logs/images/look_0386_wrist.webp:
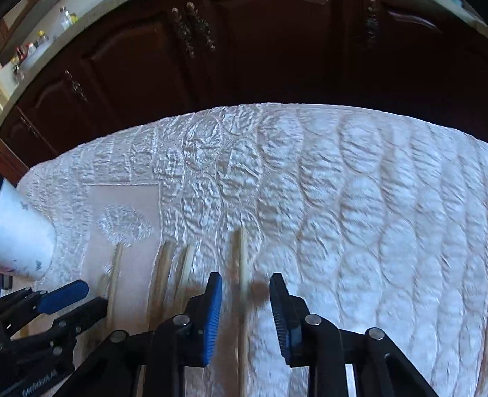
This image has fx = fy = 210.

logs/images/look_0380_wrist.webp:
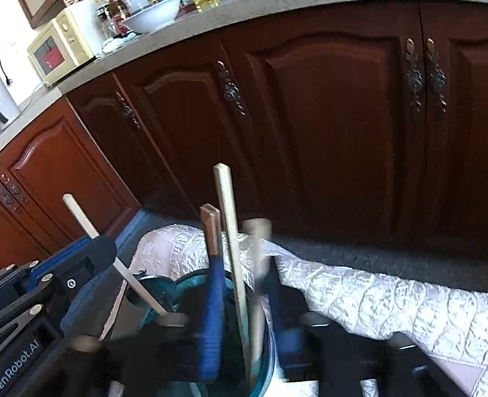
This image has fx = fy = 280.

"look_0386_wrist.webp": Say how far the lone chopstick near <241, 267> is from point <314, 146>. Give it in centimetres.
~9.4 cm
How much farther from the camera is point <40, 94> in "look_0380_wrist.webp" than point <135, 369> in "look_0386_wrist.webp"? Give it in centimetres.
108.4 cm
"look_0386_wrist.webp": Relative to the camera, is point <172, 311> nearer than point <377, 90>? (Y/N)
Y
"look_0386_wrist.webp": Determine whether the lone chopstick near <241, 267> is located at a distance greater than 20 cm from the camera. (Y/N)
N
